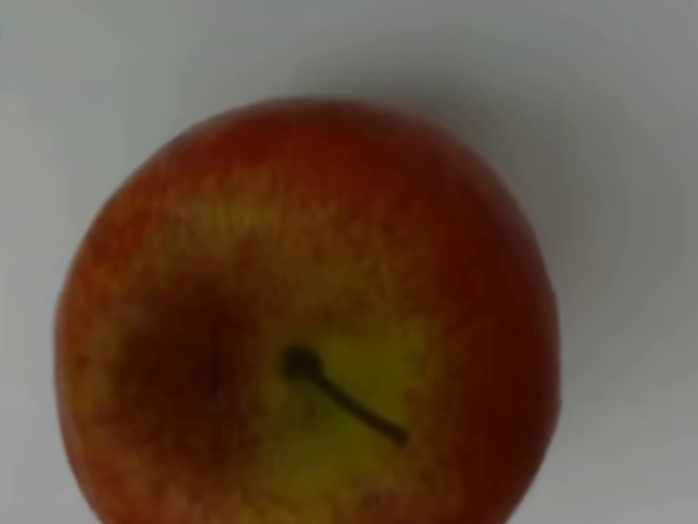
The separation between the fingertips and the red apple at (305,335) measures 2.3 cm.
